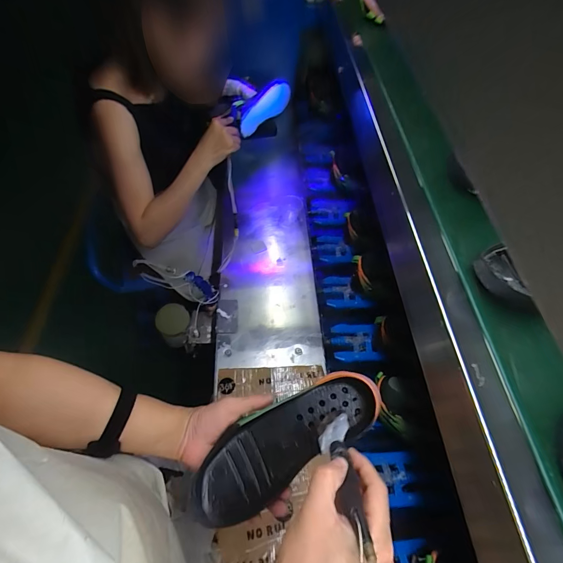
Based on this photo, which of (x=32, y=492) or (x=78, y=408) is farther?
(x=78, y=408)

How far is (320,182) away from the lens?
1122 millimetres

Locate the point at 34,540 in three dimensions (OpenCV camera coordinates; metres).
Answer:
(-0.135, 0.141, 0.185)

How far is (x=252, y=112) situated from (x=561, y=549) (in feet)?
3.007

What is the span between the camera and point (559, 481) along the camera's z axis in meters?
0.291

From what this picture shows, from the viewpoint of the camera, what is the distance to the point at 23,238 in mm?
1195

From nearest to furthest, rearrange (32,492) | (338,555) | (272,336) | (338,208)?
(32,492), (338,555), (272,336), (338,208)

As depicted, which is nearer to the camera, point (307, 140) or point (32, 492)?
point (32, 492)

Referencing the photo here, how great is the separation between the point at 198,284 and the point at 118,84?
45.9cm

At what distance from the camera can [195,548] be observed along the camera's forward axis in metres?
0.462

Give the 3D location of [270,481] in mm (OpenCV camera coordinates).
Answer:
(-13, 238, 402)

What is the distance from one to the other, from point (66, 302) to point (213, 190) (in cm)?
76.8

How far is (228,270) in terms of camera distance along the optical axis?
85.9cm

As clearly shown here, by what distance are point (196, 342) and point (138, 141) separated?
0.463m

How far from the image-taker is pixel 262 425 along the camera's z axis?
0.430 meters

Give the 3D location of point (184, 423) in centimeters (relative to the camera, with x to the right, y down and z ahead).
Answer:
(-12.7, 18.6, 44.1)

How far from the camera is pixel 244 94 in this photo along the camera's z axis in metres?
0.894

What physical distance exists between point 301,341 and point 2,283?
1173mm

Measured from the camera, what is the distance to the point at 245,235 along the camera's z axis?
37.19 inches

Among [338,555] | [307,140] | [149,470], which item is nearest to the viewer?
[338,555]

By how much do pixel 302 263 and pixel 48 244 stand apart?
969 millimetres

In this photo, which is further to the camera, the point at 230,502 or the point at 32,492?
the point at 230,502

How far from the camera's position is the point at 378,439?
70.6cm
